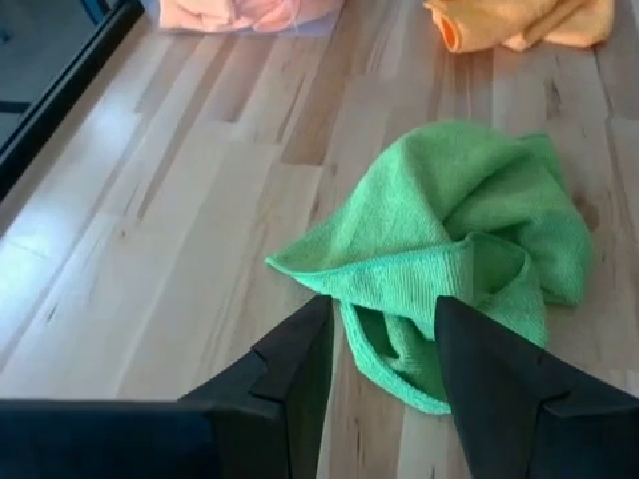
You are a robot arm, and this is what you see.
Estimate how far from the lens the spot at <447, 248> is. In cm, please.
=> Looks like 23 centimetres.
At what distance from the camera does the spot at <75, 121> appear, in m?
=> 0.44 metres, roughly.
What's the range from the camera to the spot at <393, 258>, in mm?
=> I'd estimate 243 millimetres.
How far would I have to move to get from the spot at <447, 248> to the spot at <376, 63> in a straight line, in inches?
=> 10 inches or so.
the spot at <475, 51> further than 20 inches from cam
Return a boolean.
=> false
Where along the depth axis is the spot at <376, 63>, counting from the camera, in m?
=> Roughly 0.42 metres.
